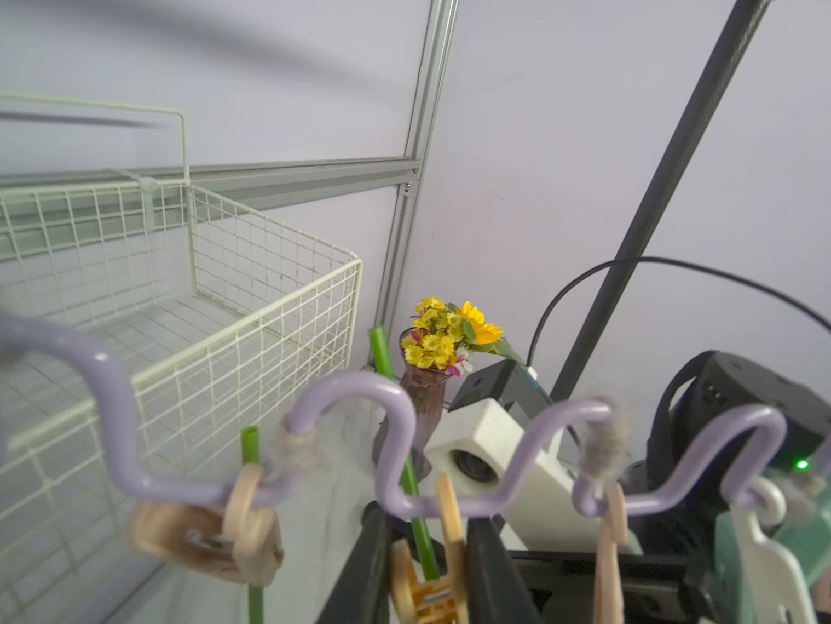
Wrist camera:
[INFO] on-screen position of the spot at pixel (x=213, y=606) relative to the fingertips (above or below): below
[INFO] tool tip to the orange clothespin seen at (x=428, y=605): 15 mm
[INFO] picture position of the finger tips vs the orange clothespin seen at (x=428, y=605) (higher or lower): higher
